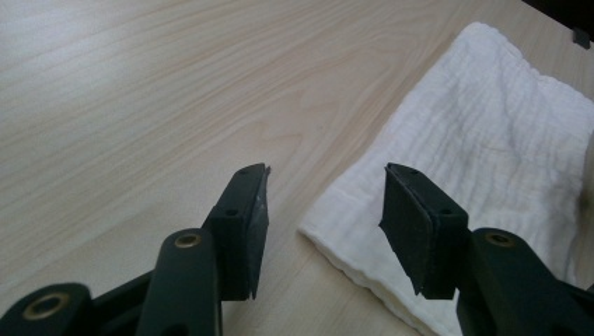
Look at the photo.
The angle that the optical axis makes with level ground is 54 degrees.
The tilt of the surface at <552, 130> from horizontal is 1 degree.
